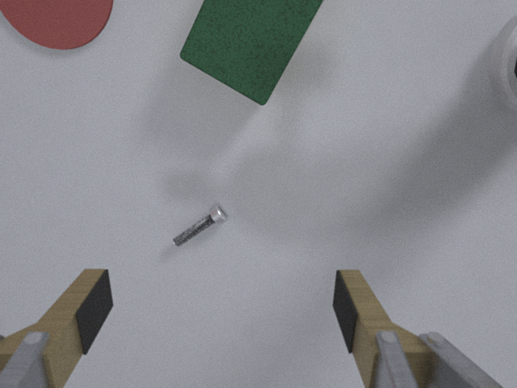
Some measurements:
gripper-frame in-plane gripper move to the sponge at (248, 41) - Right 0.01 meters and up 0.11 meters.
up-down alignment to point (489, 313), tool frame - Down 0.16 meters.
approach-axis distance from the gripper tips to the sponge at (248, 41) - 0.15 meters.
